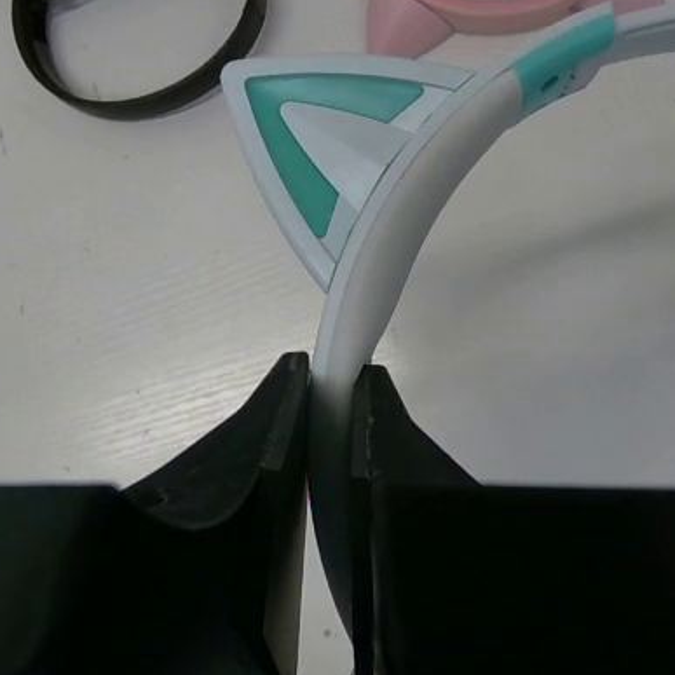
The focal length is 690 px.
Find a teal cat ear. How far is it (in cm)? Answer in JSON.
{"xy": [321, 124], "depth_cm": 12.8}
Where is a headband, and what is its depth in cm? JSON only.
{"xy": [410, 16], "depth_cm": 37.9}
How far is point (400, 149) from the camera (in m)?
0.127
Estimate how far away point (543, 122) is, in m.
0.386
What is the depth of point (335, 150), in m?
0.128
